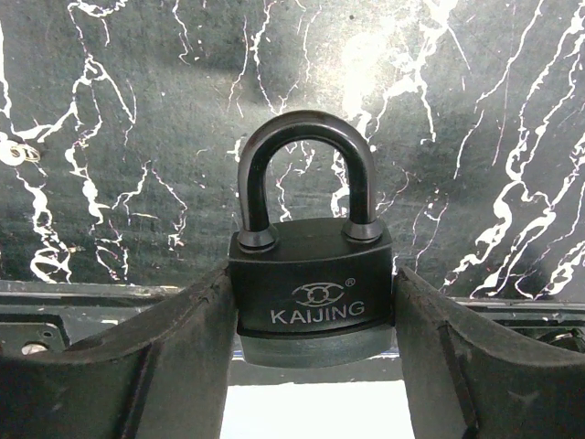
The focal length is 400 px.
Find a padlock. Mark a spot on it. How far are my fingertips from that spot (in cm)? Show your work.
Where the fingertips would meet: at (316, 270), depth ~ 14.9 cm
Padlock: at (309, 265), depth ~ 12.2 cm
Ahead = object depth - fingertip depth = 12.2 - 14.9 = -2.7 cm
Right of the fingertips ~ -0.2 cm
Down from the fingertips ~ -0.5 cm
Straight-line distance = sqrt(ahead**2 + right**2 + down**2) = sqrt((-2.7)**2 + (-0.2)**2 + (-0.5)**2) = 2.8 cm
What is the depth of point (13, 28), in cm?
19.9
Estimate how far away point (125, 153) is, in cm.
24.8
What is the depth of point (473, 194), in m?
0.31
